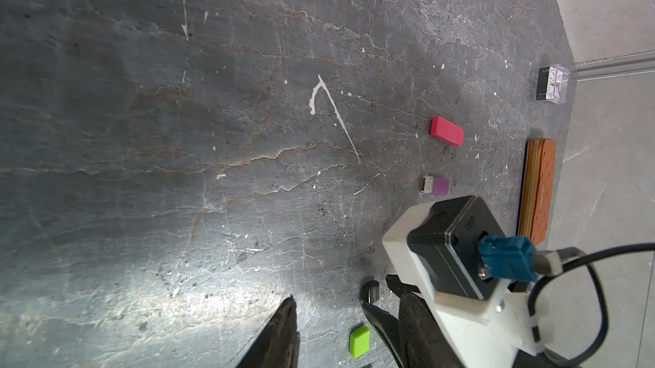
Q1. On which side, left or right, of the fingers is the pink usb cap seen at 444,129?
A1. right

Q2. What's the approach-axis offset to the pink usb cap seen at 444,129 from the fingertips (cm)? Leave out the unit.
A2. 18.5

